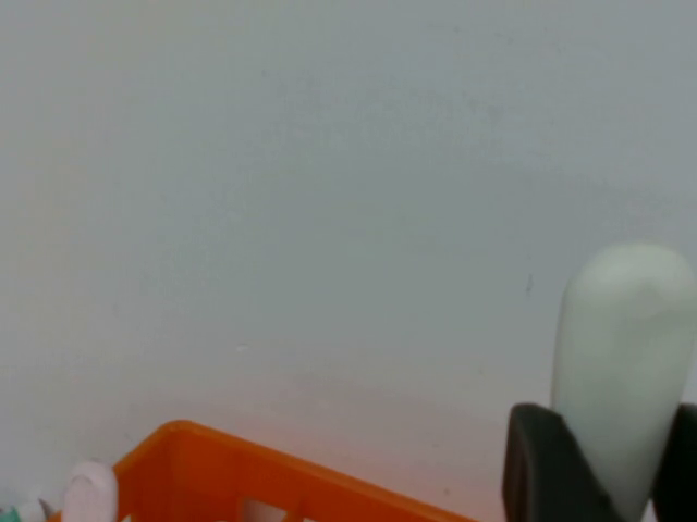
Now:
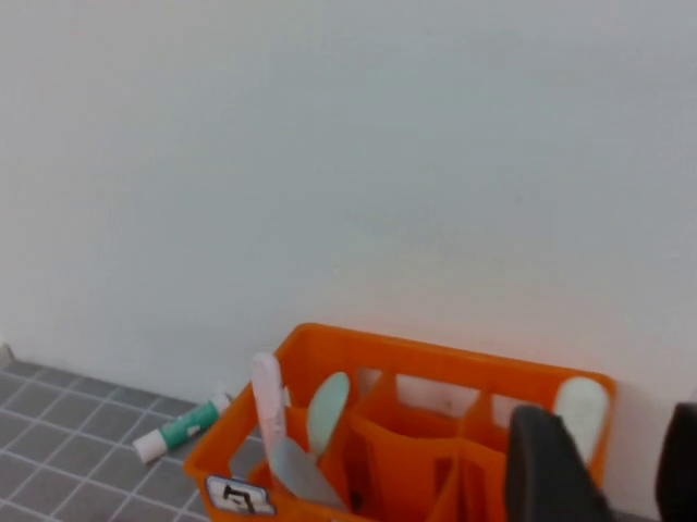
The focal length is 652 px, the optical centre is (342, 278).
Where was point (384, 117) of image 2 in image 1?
[365, 126]
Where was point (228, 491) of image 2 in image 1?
out of view
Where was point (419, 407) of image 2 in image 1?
out of view
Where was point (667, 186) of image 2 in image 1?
out of view
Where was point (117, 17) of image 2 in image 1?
out of view
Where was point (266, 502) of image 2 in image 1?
out of view
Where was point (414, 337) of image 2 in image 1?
[339, 466]
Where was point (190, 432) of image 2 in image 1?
out of view
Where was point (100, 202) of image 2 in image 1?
out of view
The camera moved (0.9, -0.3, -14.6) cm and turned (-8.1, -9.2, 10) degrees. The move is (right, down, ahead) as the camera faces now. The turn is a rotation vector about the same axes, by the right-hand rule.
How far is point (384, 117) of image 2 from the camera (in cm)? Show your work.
Match in image 1: (365, 126)
Lens distortion: small
Without the rotation = (365, 126) rotated by (8.1, 9.2, -10) degrees = (437, 10)
Parallax in y = 10 - 117 = -107 px
Pixels from centre = 10 - 278 = -268 px
Depth = (focal length × move down - pixels from centre × move ahead) / parallax = (652 × (-0.3) - (-268) × (-14.6)) / (-107) = (-195.6 - 3912.8) / (-107) = -4108.4 / (-107) = 38.4 cm
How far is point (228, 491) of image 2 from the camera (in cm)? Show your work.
Match in image 1: out of view, so can't triangulate
Depth by eye ≈ 37.6 cm
